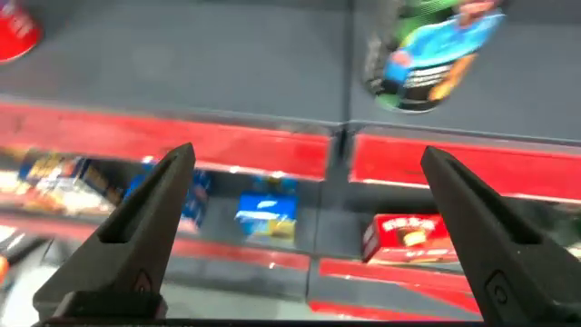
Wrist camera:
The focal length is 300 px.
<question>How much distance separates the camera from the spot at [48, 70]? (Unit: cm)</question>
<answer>25.9 cm</answer>
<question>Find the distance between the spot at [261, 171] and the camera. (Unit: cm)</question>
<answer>24.1 cm</answer>
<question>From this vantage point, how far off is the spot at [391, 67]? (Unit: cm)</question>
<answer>19.4 cm</answer>
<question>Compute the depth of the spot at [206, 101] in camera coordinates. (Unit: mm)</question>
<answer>235 mm</answer>
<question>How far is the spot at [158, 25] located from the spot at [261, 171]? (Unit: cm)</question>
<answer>17.7 cm</answer>
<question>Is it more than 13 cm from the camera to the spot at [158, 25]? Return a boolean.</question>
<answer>true</answer>
